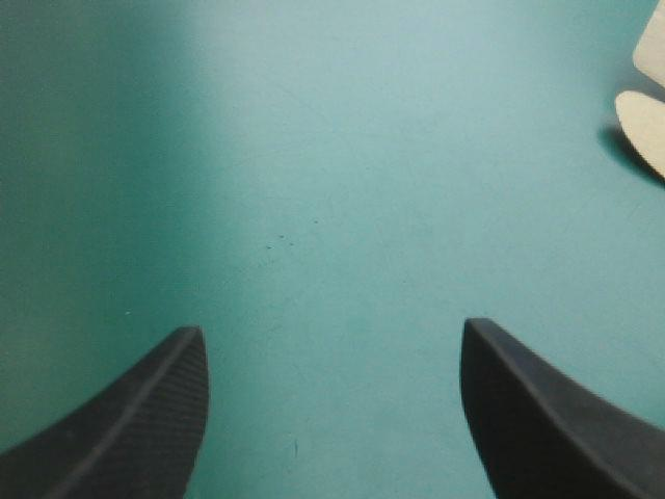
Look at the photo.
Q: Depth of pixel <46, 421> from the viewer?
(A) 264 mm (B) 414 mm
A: A
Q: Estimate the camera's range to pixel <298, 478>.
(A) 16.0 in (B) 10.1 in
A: B
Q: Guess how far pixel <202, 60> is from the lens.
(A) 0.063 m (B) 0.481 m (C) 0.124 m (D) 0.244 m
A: B
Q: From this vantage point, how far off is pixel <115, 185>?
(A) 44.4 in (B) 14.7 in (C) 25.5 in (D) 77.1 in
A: B
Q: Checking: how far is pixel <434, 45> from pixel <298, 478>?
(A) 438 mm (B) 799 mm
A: A
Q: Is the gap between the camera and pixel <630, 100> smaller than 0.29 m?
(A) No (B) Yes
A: A
